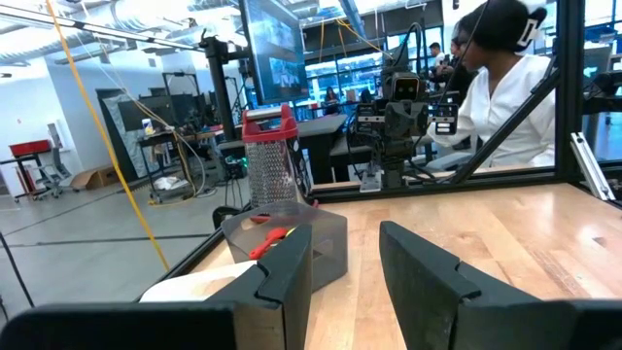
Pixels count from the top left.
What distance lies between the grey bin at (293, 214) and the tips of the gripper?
approximately 43.9 cm
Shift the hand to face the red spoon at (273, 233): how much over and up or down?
7.9 cm to the left, then 21.4 cm down
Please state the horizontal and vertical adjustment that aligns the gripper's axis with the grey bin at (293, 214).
4.7 cm to the left, then 18.8 cm down
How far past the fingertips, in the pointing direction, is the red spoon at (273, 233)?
approximately 37.3 cm
